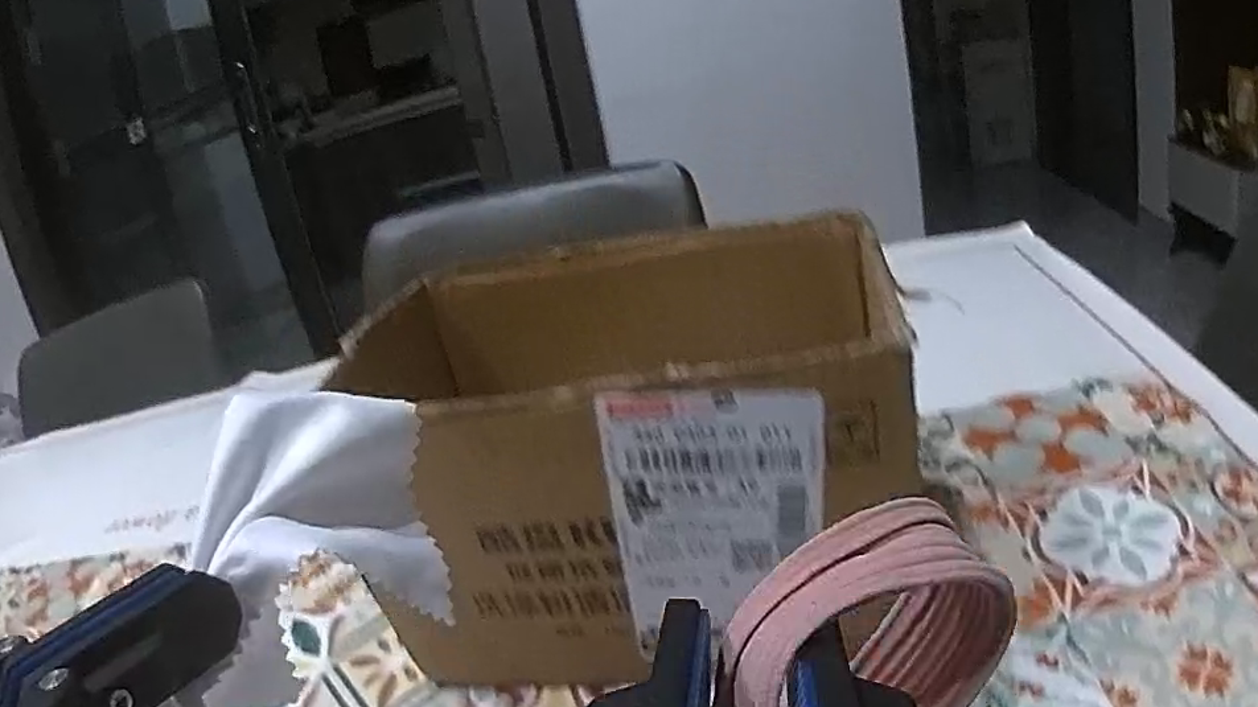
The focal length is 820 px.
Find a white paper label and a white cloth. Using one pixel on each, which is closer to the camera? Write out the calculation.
White paper label: at (714, 477), depth ≈ 27.4 cm
White cloth: at (309, 472), depth ≈ 16.3 cm
Compare the depths: 16.3 < 27.4
Closer to the camera: white cloth
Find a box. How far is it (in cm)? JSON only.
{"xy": [501, 358], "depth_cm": 41.5}
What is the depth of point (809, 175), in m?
1.512
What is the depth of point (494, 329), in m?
0.407
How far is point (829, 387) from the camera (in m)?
0.254
